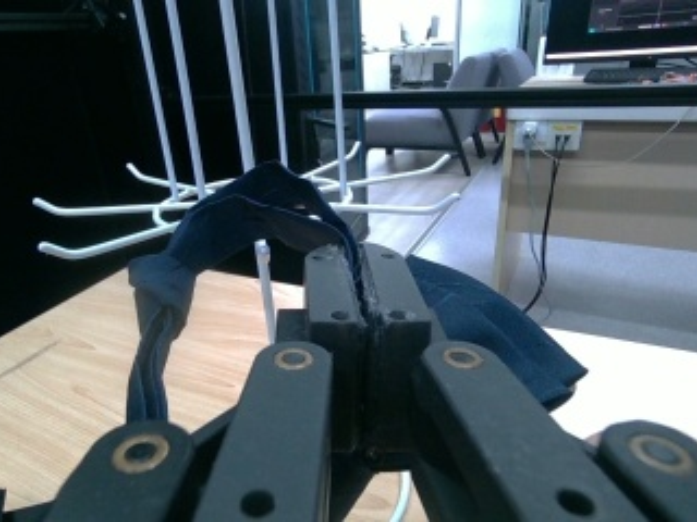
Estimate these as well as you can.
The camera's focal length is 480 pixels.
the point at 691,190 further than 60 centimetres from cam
yes

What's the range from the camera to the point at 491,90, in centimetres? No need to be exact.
105 centimetres

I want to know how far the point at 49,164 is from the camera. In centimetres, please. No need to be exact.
116 centimetres

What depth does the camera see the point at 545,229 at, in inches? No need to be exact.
57 inches

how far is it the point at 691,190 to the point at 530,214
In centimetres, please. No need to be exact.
39 centimetres

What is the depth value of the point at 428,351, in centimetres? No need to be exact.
7 centimetres

